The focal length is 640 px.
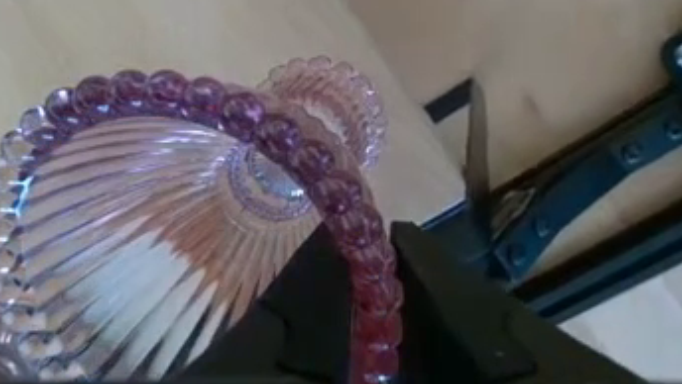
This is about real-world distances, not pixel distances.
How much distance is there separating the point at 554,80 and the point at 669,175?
72 millimetres

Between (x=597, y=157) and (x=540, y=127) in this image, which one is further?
(x=540, y=127)

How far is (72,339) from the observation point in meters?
0.115

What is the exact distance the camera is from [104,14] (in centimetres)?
19.2

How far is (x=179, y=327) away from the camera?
0.125 m

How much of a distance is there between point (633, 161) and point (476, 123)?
0.247 feet

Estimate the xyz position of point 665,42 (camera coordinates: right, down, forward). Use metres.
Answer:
(0.142, -0.066, 0.283)

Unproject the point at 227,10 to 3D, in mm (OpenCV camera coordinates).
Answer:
(-34, -54, 185)

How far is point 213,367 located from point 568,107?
0.968ft

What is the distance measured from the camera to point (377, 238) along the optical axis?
0.088 m

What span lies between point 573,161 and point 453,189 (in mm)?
142

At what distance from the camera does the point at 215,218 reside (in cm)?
13.5

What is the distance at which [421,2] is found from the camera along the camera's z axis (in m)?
0.315

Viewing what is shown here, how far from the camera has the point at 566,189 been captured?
30.2 cm

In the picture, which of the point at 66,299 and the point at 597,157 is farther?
the point at 597,157

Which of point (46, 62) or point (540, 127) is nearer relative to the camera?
point (46, 62)

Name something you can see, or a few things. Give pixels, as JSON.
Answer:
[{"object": "mauve ribbed glass holder", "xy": [167, 234]}]

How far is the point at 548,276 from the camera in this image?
34.5 centimetres
